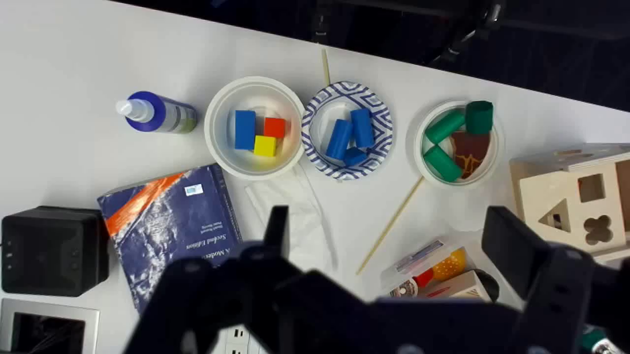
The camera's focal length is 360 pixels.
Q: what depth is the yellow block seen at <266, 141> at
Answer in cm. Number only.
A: 56.8
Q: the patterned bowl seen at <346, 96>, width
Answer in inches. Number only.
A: 6.0
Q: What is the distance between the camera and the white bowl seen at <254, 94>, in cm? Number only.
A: 57.8
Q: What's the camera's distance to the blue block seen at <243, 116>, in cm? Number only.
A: 56.9
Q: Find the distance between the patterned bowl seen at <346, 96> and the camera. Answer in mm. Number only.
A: 585
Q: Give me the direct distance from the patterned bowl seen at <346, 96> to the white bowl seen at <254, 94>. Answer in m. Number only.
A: 0.148
